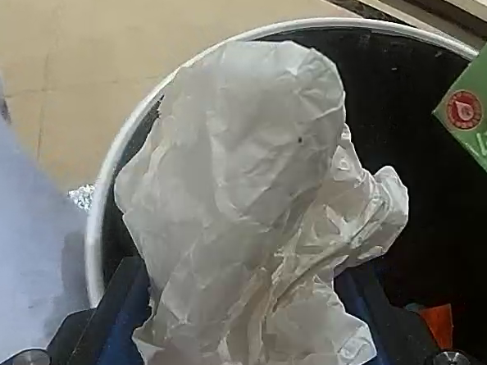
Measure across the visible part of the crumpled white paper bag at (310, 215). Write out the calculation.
Physical size ≈ 5.9 cm
Edge pixels: (133, 241), (408, 202)
Size in pixels = √((408 − 133)² + (241 − 202)²) = 278 px
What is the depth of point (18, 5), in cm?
108.4
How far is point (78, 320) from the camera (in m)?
0.091
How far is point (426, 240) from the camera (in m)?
0.267
